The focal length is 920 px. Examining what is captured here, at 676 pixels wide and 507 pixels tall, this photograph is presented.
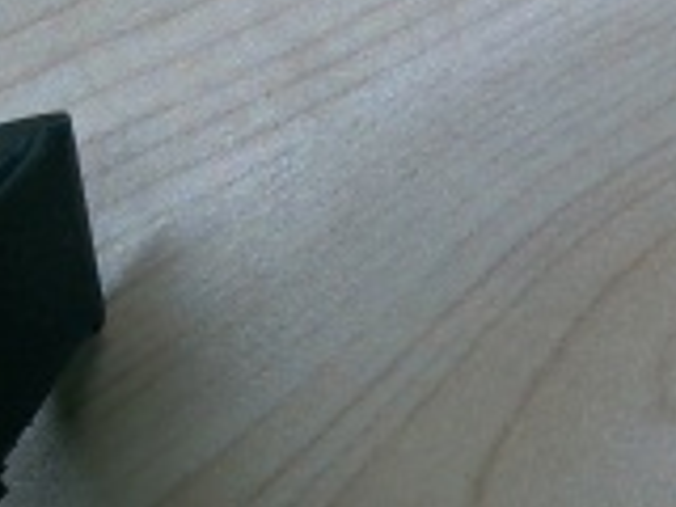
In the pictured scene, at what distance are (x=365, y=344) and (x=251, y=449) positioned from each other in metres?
0.015

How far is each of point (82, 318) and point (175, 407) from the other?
0.042 ft

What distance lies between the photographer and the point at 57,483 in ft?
0.313

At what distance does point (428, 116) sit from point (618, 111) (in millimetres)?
21

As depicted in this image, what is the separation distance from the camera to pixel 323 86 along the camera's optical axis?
0.344 ft

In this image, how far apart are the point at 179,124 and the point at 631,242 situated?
5.2cm

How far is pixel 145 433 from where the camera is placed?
9.6cm

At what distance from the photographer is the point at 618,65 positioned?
10.1 cm

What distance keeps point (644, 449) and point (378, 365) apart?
28mm

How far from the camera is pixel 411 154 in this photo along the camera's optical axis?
101mm

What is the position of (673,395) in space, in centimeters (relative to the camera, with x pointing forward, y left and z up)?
(8.9, -3.4, -1.4)

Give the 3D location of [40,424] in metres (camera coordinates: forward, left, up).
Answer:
(0.097, 0.029, -0.016)

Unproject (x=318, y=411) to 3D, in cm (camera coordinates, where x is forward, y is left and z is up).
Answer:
(9.4, 0.1, -1.6)

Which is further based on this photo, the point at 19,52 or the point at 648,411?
the point at 19,52

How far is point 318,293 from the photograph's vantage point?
9.8 centimetres

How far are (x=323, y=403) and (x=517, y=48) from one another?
0.148ft

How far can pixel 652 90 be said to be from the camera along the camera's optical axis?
99 mm

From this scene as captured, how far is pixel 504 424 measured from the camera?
91mm

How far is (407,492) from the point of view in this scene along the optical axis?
0.090m
